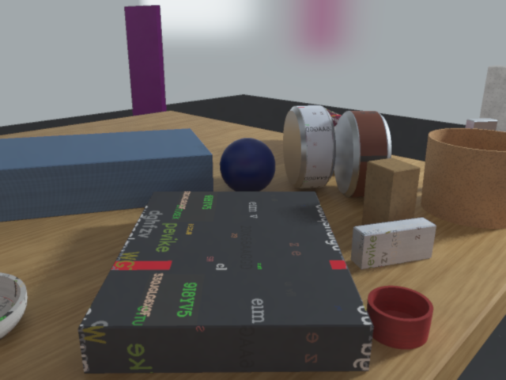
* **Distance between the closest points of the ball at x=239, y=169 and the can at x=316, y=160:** 2 centimetres
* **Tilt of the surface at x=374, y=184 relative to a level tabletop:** 90°
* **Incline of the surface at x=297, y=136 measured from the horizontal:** 89°
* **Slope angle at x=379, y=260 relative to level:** 90°
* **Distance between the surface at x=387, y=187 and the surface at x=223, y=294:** 17 centimetres
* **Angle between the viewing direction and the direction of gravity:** 71°
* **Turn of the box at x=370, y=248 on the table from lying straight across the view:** 18°
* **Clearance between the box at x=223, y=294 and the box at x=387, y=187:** 4 centimetres
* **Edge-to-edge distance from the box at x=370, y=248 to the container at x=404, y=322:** 5 centimetres
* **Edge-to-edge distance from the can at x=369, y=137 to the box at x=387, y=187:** 3 centimetres
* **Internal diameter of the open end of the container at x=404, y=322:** 3 centimetres
